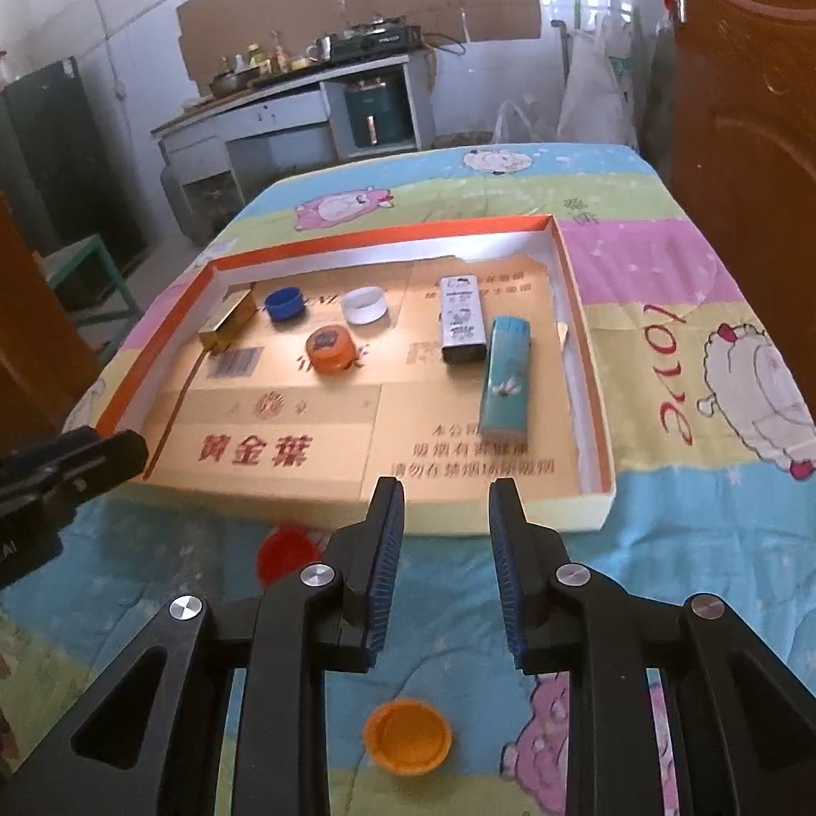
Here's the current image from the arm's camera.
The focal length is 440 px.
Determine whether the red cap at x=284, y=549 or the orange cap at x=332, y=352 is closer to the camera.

red cap

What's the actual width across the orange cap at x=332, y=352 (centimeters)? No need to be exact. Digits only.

3

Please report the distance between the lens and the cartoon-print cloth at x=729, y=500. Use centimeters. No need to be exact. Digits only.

17

